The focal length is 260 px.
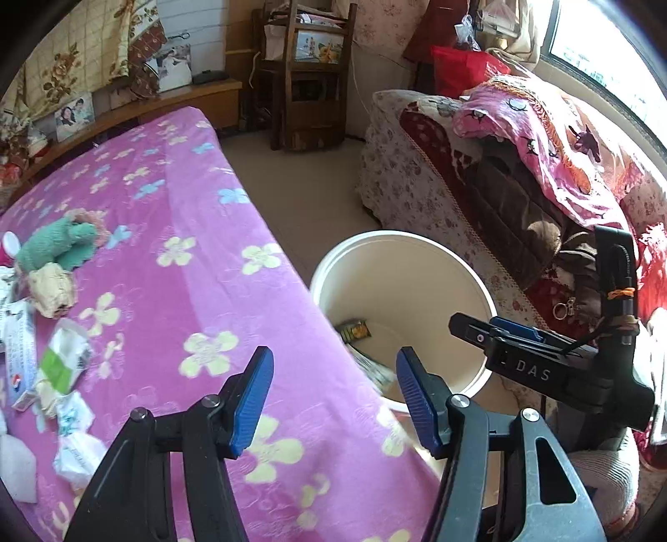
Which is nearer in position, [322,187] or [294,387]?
[294,387]

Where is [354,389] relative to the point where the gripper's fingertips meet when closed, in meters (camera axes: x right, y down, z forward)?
(0.015, 0.032, 0.026)

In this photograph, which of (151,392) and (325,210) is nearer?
(151,392)

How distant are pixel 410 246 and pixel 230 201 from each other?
0.269 metres

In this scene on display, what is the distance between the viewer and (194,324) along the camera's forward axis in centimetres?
16.4

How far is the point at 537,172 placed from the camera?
14.12 inches

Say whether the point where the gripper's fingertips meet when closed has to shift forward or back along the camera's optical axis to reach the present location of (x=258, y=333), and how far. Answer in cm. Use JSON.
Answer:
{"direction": "forward", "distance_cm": 3.8}

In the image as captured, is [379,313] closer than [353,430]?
No

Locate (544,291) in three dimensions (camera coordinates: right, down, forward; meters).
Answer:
(0.436, 0.010, 0.395)

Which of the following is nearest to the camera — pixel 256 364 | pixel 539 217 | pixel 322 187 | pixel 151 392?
pixel 256 364

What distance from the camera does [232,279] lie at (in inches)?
7.53

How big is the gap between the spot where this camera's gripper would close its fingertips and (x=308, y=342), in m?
0.044

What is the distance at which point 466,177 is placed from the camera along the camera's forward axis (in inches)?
18.85

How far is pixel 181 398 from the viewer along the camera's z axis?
0.132m

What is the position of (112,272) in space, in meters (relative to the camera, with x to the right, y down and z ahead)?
(-0.208, -0.013, 0.175)

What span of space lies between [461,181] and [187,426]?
0.626m

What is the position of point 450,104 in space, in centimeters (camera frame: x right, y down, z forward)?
(31.3, -48.6, 50.0)

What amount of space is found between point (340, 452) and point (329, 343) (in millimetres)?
75

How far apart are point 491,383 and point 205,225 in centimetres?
80.3

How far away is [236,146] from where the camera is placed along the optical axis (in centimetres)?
123.6

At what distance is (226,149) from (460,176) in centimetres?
126.0

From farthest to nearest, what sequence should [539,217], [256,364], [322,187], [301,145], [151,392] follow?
[301,145]
[322,187]
[539,217]
[151,392]
[256,364]

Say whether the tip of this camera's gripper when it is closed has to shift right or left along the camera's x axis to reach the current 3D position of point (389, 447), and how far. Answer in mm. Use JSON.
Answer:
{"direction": "right", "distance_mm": 35}

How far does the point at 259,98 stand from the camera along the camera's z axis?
3.944 ft

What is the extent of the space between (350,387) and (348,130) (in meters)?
1.571

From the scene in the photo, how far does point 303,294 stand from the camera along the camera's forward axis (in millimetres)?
196

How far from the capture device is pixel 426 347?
484 millimetres
